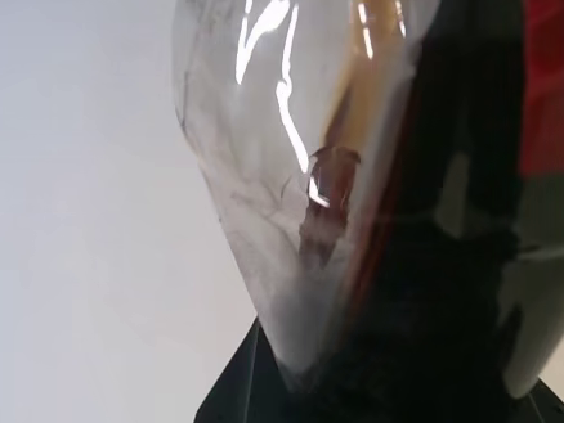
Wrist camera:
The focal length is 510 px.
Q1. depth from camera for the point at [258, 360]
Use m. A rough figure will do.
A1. That's 0.07 m.

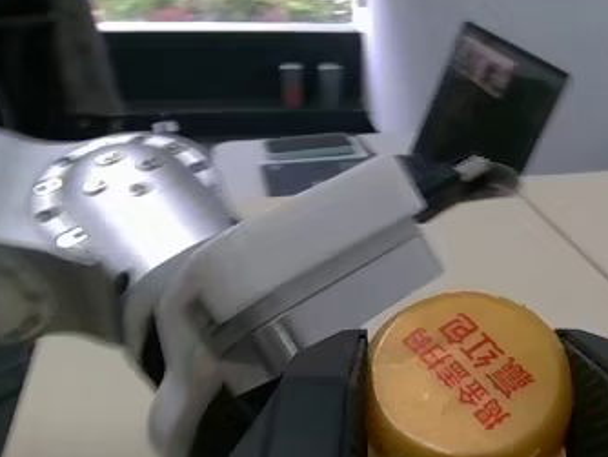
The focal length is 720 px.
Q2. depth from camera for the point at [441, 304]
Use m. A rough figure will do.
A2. That's 0.09 m.

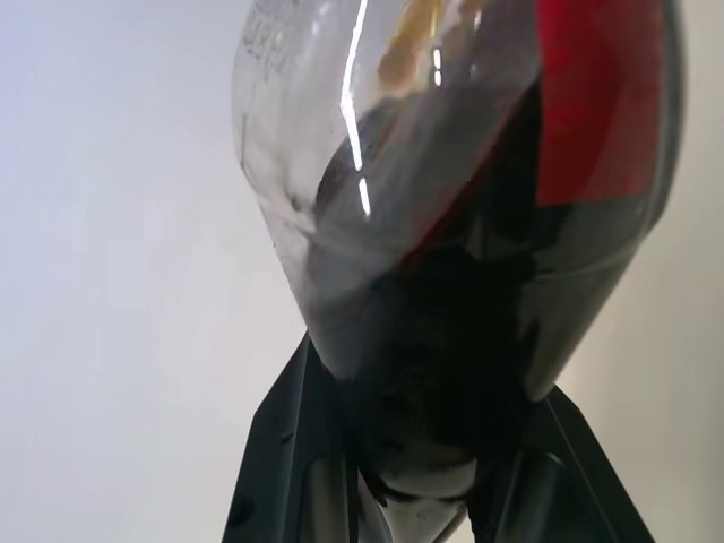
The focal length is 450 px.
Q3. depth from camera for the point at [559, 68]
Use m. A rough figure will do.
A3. That's 0.08 m.

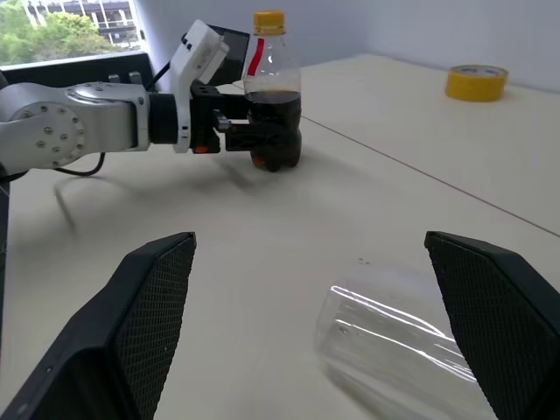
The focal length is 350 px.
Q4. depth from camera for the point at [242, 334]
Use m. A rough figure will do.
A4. That's 0.23 m.

